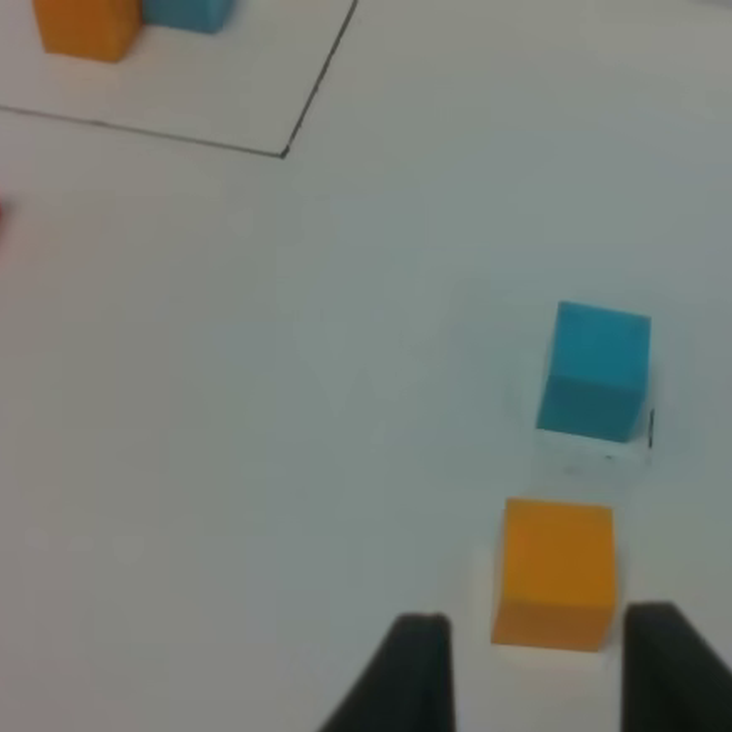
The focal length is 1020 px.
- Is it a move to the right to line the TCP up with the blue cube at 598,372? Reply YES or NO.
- YES
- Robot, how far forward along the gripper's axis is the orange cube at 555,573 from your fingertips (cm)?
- About 20.1 centimeters
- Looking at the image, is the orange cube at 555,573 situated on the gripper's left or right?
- Right
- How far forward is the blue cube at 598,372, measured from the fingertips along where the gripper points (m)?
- About 0.284 meters
